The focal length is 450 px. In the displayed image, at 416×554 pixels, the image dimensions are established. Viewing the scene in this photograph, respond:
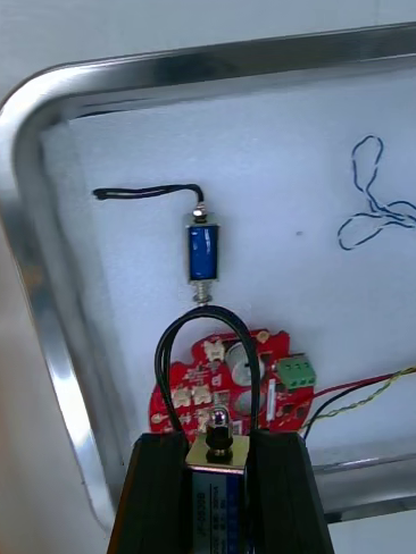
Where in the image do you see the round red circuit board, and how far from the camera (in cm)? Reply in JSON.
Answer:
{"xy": [229, 391], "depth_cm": 23.9}

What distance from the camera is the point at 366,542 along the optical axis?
1.076ft

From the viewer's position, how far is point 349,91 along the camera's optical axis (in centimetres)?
18.8

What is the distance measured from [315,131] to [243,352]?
109mm

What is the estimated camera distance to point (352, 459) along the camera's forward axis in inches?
11.08

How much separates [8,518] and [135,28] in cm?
29.0

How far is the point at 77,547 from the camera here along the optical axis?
1.008ft

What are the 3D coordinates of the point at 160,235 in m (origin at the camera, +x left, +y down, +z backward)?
(0.022, -0.020, -0.211)

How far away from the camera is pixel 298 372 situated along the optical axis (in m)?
0.233

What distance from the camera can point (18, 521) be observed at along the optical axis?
292 millimetres

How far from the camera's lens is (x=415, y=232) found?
21.8 cm

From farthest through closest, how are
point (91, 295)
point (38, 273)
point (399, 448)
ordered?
point (399, 448) > point (91, 295) > point (38, 273)

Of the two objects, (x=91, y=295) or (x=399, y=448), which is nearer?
(x=91, y=295)

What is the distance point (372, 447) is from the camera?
0.916 ft

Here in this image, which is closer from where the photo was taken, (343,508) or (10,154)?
(10,154)

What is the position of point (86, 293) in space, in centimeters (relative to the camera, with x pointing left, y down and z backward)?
(5.8, 0.8, -21.9)

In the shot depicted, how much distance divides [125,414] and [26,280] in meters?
0.103

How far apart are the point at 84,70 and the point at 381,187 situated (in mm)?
141

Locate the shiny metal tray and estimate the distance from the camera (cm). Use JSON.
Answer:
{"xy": [34, 258], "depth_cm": 18.5}
